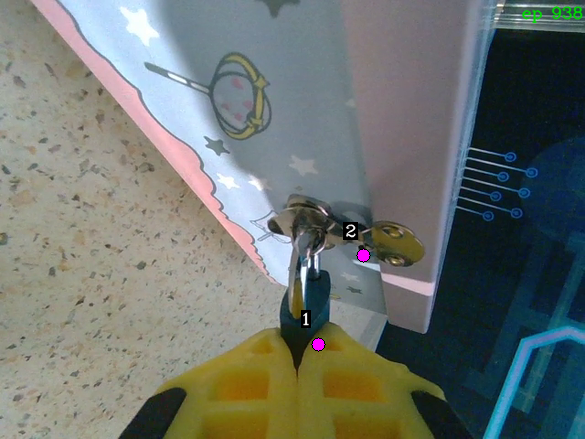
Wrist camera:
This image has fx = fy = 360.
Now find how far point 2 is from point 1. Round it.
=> 3 centimetres or so.
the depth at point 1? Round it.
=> The camera is 8 centimetres from point 1.
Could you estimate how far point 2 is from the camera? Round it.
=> The depth is 10 centimetres.
